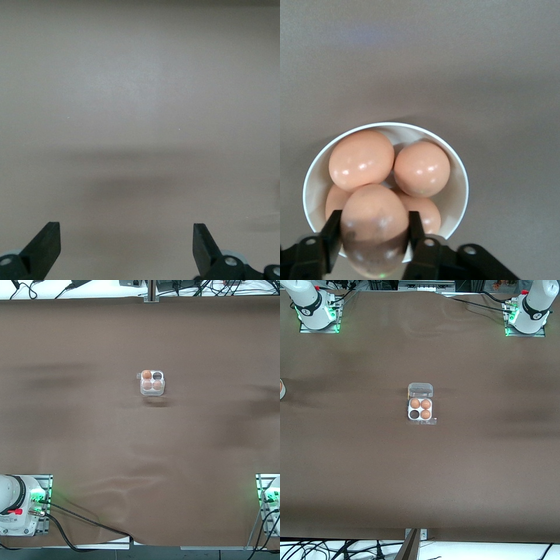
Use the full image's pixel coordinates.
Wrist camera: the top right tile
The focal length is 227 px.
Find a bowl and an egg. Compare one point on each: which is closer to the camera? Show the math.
Bowl: at (458, 174), depth ≈ 17.6 cm
Egg: at (374, 227), depth ≈ 12.7 cm
Depths: 12.7 < 17.6
Answer: egg
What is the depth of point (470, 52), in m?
0.18
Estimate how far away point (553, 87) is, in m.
0.19
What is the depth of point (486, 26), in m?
0.17
